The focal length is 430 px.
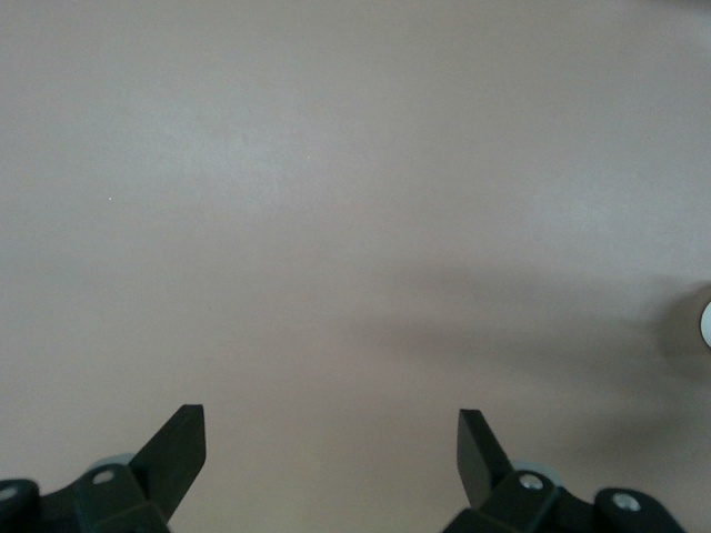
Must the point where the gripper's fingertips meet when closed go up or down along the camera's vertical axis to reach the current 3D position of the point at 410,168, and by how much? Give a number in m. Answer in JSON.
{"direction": "up", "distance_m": 0.205}

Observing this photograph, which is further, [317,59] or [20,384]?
[20,384]

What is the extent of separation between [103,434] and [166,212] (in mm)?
357

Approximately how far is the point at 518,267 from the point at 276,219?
1.147 feet

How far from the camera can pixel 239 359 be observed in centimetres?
63.5

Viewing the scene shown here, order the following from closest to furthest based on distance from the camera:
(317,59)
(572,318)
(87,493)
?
(87,493) < (317,59) < (572,318)

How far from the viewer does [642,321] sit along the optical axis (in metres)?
0.62

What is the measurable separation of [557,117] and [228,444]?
0.67m

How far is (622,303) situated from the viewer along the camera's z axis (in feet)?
2.02

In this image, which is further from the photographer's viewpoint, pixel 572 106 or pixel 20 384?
pixel 20 384

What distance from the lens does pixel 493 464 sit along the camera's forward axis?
0.12m

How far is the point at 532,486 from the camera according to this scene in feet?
0.34

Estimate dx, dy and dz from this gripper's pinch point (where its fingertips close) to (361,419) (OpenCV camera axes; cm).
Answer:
(1.4, 15.9, 47.9)

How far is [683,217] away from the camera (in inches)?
23.52

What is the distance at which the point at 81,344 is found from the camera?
0.64m

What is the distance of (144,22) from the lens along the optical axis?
57.6 cm

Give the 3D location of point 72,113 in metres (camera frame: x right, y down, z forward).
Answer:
(-0.398, -0.219, 0.593)

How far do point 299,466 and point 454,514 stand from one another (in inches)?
9.88

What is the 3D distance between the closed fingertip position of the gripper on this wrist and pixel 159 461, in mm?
65

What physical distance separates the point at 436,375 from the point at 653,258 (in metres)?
0.35

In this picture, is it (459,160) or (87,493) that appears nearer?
(87,493)

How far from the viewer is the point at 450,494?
656 millimetres

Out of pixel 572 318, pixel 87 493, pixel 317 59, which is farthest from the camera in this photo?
pixel 572 318

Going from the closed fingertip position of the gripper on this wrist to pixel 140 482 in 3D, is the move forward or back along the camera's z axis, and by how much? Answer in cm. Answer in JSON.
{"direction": "back", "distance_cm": 5.1}

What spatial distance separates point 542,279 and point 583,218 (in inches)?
4.00

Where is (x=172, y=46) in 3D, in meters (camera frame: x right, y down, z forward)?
(-0.253, -0.306, 0.580)

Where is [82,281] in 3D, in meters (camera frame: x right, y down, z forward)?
(-0.404, 0.015, 0.624)
